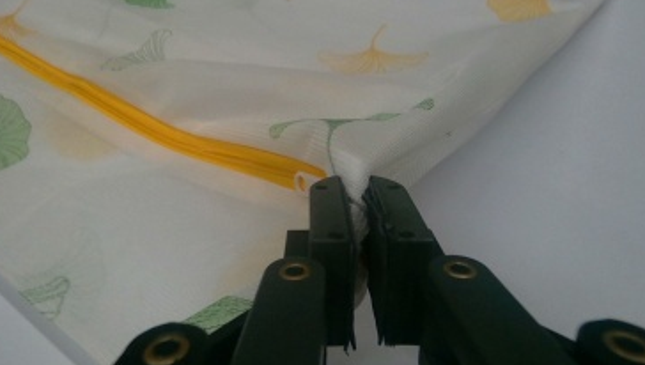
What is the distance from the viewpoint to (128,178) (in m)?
0.18

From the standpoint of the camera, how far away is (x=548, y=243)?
0.15 metres

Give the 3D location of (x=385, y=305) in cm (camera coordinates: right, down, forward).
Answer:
(1.3, 2.5, 7.9)

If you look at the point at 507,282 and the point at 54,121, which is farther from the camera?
the point at 54,121

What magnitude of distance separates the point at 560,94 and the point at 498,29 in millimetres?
57

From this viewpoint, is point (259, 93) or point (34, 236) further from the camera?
point (259, 93)

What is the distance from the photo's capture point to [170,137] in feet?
0.62

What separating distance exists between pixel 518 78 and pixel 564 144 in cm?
4.4

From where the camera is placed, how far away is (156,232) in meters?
0.16

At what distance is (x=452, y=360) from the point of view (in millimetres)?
63

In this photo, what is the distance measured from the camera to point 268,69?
211 mm

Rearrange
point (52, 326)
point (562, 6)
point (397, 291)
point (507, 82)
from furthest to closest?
1. point (562, 6)
2. point (507, 82)
3. point (52, 326)
4. point (397, 291)

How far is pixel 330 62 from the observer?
0.22 metres

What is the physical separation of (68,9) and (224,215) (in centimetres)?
20.3

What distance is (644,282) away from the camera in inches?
5.57

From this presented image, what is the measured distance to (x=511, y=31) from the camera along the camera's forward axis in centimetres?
22.3

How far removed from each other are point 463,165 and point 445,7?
0.417 ft

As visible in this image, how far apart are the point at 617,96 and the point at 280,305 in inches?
8.50

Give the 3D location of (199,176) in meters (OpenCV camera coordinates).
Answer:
(-0.057, -0.003, 0.178)

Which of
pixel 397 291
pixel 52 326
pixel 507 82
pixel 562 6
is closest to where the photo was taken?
pixel 397 291

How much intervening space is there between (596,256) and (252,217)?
138 mm

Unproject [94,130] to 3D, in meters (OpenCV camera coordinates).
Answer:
(-0.118, -0.027, 0.198)

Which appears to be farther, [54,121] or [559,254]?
[54,121]
